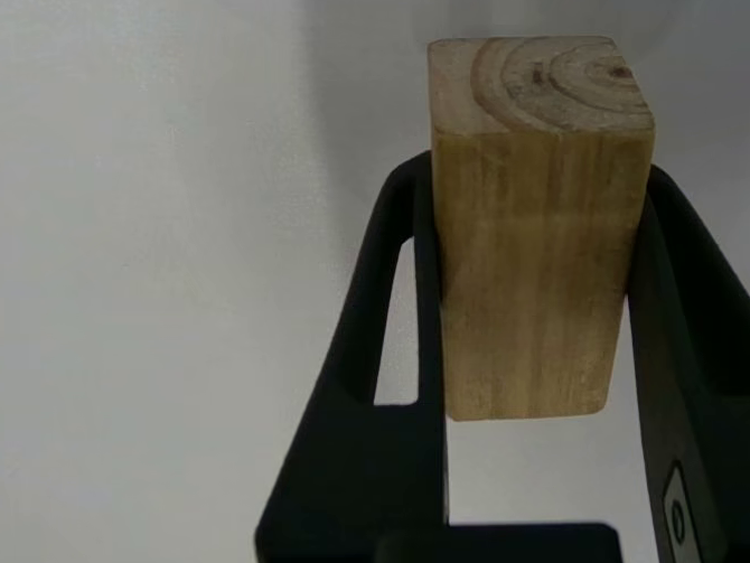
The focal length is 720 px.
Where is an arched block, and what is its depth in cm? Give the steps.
Location: (537, 222)
Edges: (438, 231), (638, 223)
Apparent size = sqrt((638 - 438)**2 + (231 - 223)**2) = 200 px
Physical size ~ 2.8 cm
Depth = focal length * physical size / apparent size = 720 * 2.8 / 200 = 10.1 cm
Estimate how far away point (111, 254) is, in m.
0.154
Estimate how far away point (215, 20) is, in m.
0.127
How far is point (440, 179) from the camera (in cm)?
9.8
